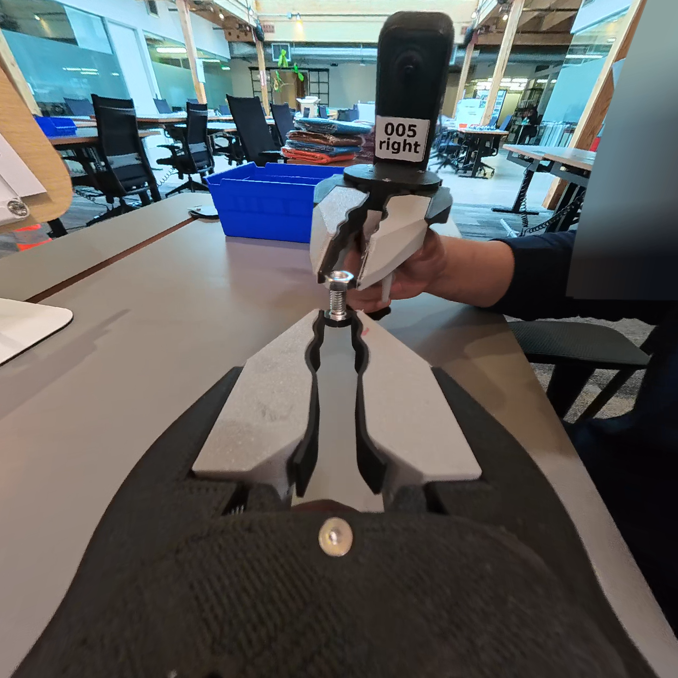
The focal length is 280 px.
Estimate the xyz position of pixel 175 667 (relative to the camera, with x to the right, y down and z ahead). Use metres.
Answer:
(-0.021, 0.043, 0.037)

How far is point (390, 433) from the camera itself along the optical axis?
0.239 feet

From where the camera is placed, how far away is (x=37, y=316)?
1.070ft

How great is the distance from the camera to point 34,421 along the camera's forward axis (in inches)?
8.82

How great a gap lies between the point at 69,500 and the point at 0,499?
0.043 meters

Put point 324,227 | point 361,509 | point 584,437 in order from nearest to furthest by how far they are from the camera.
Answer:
point 324,227, point 361,509, point 584,437

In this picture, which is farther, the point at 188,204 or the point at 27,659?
the point at 188,204

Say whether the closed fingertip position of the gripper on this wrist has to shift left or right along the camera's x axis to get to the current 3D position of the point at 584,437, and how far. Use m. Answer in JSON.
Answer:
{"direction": "right", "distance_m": 0.266}

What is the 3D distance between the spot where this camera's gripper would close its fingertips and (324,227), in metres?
0.045

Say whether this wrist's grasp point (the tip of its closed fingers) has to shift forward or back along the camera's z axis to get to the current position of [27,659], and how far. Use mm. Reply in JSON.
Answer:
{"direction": "back", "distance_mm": 111}

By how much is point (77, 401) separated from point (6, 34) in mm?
7633

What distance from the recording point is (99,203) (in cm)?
326.1

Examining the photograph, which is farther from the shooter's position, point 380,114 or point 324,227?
point 380,114

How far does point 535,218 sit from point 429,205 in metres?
4.145

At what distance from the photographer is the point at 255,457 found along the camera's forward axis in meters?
0.067

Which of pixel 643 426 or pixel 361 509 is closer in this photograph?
pixel 361 509

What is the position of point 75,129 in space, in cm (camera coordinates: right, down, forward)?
(-201.4, -159.9, 217.0)

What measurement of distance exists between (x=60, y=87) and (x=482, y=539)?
7.952 meters

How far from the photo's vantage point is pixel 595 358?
402 millimetres

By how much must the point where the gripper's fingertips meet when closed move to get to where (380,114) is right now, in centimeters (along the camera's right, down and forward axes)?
(3.1, -14.7, 5.3)

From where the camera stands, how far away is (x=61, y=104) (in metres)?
4.769

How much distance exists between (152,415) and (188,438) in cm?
20.0

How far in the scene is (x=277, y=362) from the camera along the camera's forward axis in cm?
9.6

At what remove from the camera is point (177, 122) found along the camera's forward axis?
3.445 metres

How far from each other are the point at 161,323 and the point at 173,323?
0.013 metres

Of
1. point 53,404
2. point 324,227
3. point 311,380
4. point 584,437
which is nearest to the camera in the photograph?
point 311,380

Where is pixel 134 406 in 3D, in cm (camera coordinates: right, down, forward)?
(-17.1, 5.6, 23.8)
